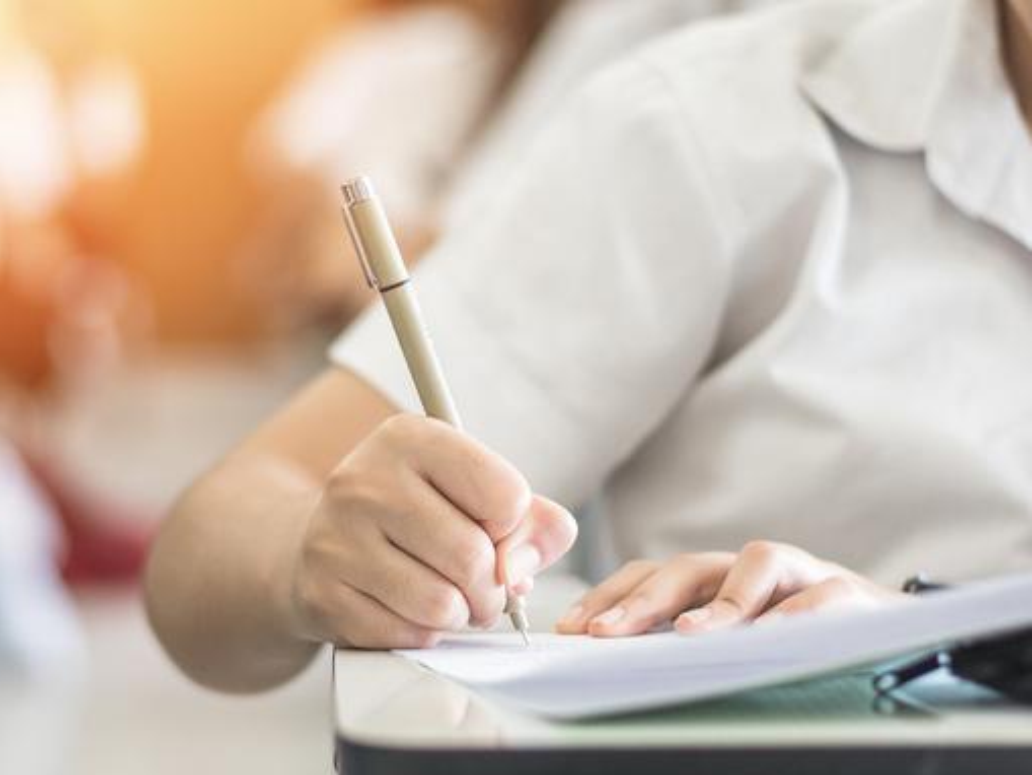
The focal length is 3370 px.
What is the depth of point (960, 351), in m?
1.18
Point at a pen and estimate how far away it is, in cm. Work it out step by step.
Location: (404, 319)
Endpoints: (351, 181), (526, 644)
Apparent span = sqrt((526 - 351)**2 + (644 - 181)**2) = 495 px
Physical span ~ 14.8 cm
Depth = focal length * physical span / apparent span = 3370 * 14.8 / 495 = 100.8 cm
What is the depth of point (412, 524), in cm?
97.1
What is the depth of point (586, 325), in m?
1.20
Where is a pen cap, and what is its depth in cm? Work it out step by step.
Location: (374, 236)
Endpoints: (353, 179), (392, 287)
Apparent span = sqrt((392 - 353)**2 + (287 - 179)**2) = 115 px
Physical span ~ 3.4 cm
Depth = focal length * physical span / apparent span = 3370 * 3.4 / 115 = 99.6 cm
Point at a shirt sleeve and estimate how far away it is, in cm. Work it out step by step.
Location: (574, 291)
Endpoints: (489, 445), (676, 104)
Apparent span = sqrt((676 - 489)**2 + (445 - 104)**2) = 389 px
Physical span ~ 13.9 cm
Depth = focal length * physical span / apparent span = 3370 * 13.9 / 389 = 120.4 cm
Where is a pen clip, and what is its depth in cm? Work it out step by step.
Location: (359, 248)
Endpoints: (343, 205), (374, 289)
Apparent span = sqrt((374 - 343)**2 + (289 - 205)**2) = 90 px
Physical span ~ 2.7 cm
Depth = focal length * physical span / apparent span = 3370 * 2.7 / 90 = 101.1 cm
